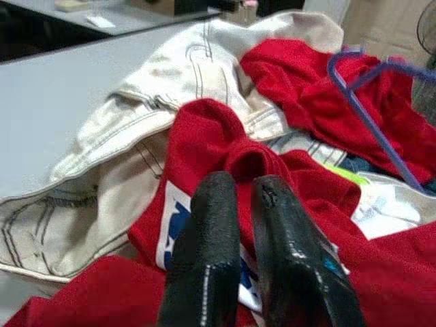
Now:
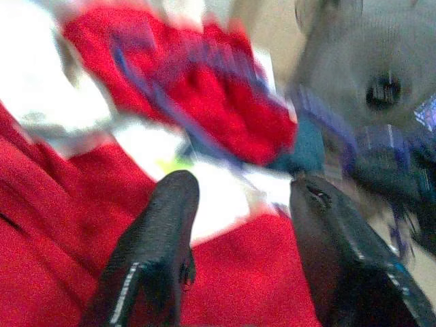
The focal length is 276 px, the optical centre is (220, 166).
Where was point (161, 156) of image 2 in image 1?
hidden
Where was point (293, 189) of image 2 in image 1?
on the gripper
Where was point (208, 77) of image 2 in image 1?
[365, 101]
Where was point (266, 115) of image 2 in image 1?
[425, 139]
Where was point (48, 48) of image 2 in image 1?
[229, 73]
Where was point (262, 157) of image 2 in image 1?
[417, 180]
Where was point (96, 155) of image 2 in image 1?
[292, 160]
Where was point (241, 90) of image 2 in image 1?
[400, 114]
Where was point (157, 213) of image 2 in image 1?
on the gripper
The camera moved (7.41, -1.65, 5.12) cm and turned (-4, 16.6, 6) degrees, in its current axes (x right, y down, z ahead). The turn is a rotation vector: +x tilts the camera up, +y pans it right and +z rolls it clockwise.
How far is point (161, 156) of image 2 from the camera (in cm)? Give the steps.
In image 1: hidden, so can't triangulate
Depth ≈ 25.4 cm
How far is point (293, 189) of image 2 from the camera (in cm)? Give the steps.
In image 1: it moves with the camera, so can't triangulate
Depth ≈ 9.9 cm
